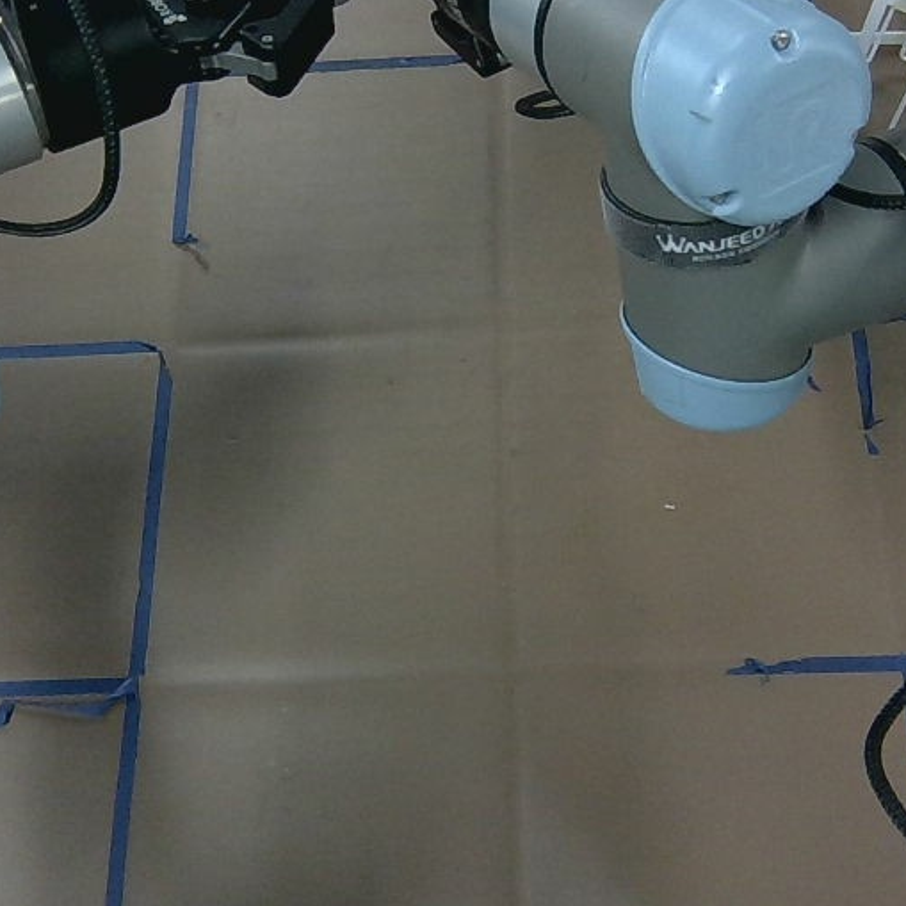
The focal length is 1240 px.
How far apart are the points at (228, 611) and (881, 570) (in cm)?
42.4
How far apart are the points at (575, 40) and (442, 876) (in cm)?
51.9
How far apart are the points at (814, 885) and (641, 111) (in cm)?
52.1
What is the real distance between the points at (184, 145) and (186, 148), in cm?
0.4
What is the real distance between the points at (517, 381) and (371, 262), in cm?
14.3
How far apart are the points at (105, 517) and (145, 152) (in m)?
0.29
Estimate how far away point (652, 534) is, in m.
0.82
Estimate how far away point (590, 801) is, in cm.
74.8
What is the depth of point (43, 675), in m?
0.80
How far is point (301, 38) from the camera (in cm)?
55.5
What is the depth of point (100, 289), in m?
0.92
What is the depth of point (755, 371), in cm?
49.9
